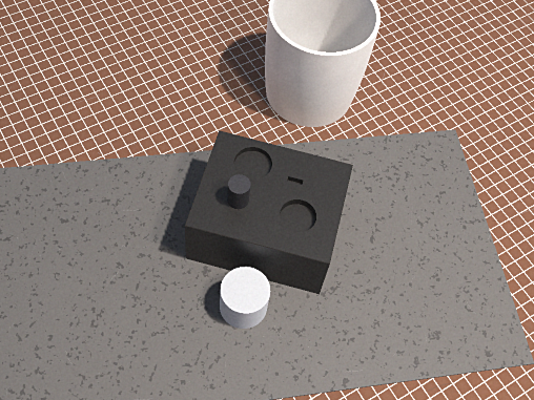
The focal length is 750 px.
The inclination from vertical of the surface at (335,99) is 4°.
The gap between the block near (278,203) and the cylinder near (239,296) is 0.8cm.
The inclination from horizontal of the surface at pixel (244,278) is 0°.
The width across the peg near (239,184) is 1.7cm.
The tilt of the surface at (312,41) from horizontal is 85°.
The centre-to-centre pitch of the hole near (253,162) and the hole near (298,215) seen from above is 5.9cm.
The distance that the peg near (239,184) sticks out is 2.4cm.
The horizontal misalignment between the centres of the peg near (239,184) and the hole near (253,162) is 3.6cm.
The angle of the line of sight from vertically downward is 30°.
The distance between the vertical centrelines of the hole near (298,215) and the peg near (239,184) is 4.8cm.
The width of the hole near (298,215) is 2.9cm.
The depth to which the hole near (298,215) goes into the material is 0.8cm.
